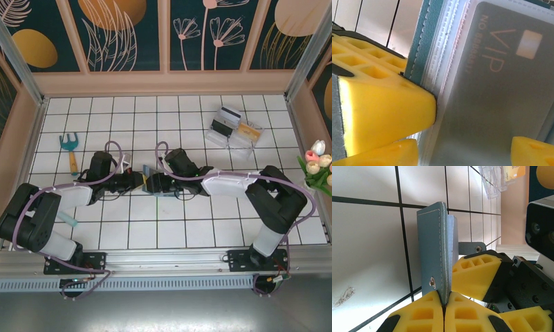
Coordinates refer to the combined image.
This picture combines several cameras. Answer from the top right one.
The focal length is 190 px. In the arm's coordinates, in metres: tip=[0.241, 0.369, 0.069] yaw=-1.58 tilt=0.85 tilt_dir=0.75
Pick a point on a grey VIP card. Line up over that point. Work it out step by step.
Grey VIP card: pixel (508, 99)
Spot straight below the gripper: (464, 147)
Offset right in the picture ≈ 0.021 m
Offset up in the picture ≈ 0.023 m
Picture right, in the arm's axes = (cos(yaw), sin(yaw)) = (cos(-1.58), sin(-1.58)) = (-0.009, -1.000)
Picture up, in the arm's axes = (-sin(yaw), cos(yaw)) = (1.000, -0.009)
Move = offset right · picture right + offset up · picture up = 0.021 · (-0.009, -1.000) + 0.023 · (1.000, -0.009) = (0.023, -0.021) m
New position = tip + move = (0.241, 0.369) + (0.023, -0.021) = (0.264, 0.348) m
Length of the move = √(0.023² + (-0.021)²) = 0.031 m
Lined up to begin with (within 0.02 m)? 0.031 ≥ 0.02, so no
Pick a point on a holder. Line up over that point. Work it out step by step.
Holder: pixel (427, 18)
Spot straight below the gripper: (464, 147)
Offset right in the picture ≈ 0.000 m
Offset up in the picture ≈ 0.058 m
Picture right, in the arm's axes = (cos(yaw), sin(yaw)) = (cos(-1.58), sin(-1.58)) = (-0.009, -1.000)
Picture up, in the arm's axes = (-sin(yaw), cos(yaw)) = (1.000, -0.009)
Move = offset right · picture right + offset up · picture up = 0.000 · (-0.009, -1.000) + 0.058 · (1.000, -0.009) = (0.058, -0.001) m
New position = tip + move = (0.241, 0.369) + (0.058, -0.001) = (0.299, 0.368) m
Length of the move = √(0.058² + (-0.001)²) = 0.058 m
Lined up to begin with (within 0.02 m)? 0.058 ≥ 0.02, so no
